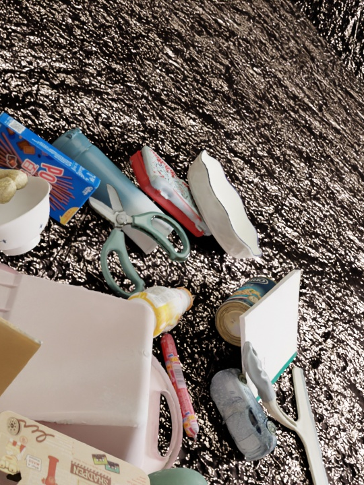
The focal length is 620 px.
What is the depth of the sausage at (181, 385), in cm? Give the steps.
Edge pixels: (164, 333), (194, 438)
Actual size: about 14.1 cm
Size in the image = sqrt((194 - 164)^2 + (438 - 333)^2) = 109 px
Depth = focal length * actual size / size in the image = 620 * 14.1 / 109 = 80.2 cm
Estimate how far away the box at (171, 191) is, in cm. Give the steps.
Edge pixels: (133, 154), (210, 235)
Actual size: about 17.9 cm
Size in the image = sqrt((210 - 133)^2 + (235 - 154)^2) = 112 px
Depth = focal length * actual size / size in the image = 620 * 17.9 / 112 = 99.1 cm
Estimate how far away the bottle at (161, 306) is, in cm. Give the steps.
Edge pixels: (128, 298), (193, 296)
Actual size: about 8.8 cm
Size in the image = sqrt((193 - 128)^2 + (298 - 296)^2) = 65 px
Depth = focal length * actual size / size in the image = 620 * 8.8 / 65 = 83.9 cm
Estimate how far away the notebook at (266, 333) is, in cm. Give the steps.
Edge pixels: (278, 282), (274, 383)
Actual size: about 14.8 cm
Size in the image = sqrt((278 - 274)^2 + (383 - 282)^2) = 101 px
Depth = focal length * actual size / size in the image = 620 * 14.8 / 101 = 90.9 cm
